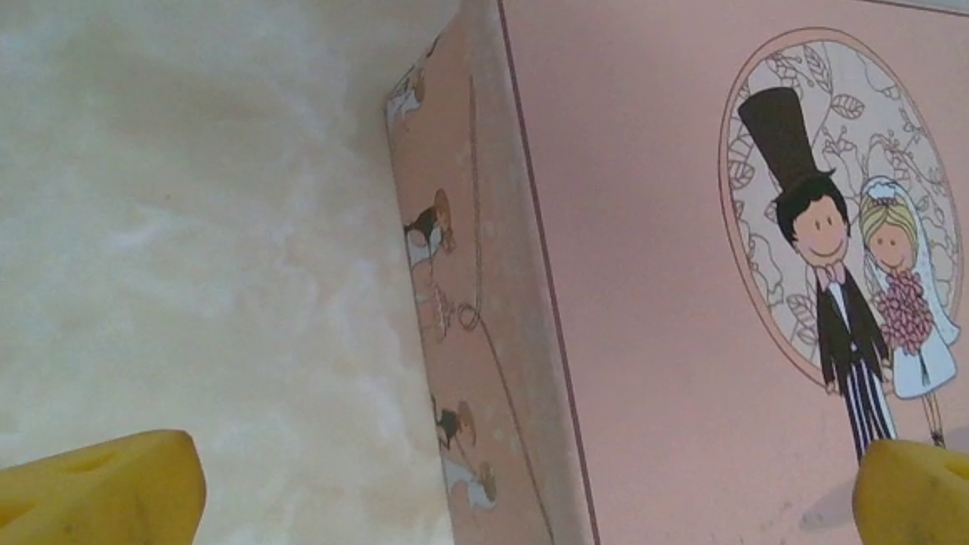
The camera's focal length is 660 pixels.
Calculate the gripper-frame translation, excluding approach, that aligns the gripper with the pink tin at pixel 669,74. [centimeters]
=> Roughly 3.7 cm to the right and 3.2 cm up.
Project the fingertip-to-pink tin at pixel 669,74 vector onto the approach axis: how long is it (centimeters)?
=> 10.7 cm more.
